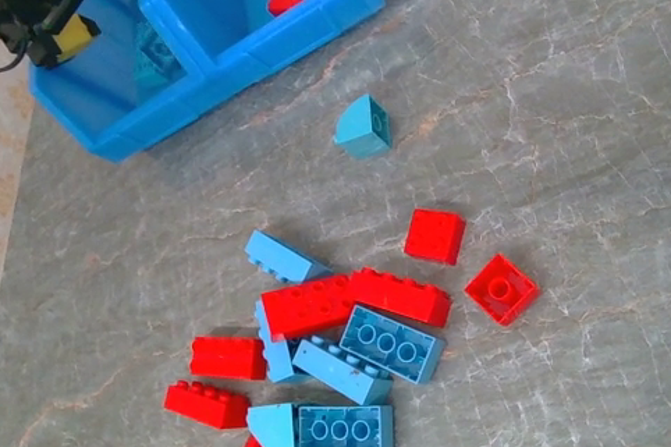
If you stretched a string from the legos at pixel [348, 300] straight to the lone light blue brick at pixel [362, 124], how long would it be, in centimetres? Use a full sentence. The distance from the legos at pixel [348, 300] to the lone light blue brick at pixel [362, 124] is 12.6 centimetres.
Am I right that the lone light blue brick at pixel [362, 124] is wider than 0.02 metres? yep
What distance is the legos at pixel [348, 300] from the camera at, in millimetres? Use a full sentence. The legos at pixel [348, 300] has a depth from the camera of 382 millimetres.
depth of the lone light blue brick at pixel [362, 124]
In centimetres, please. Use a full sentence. In this image, the depth of the lone light blue brick at pixel [362, 124] is roughly 39.0 centimetres.
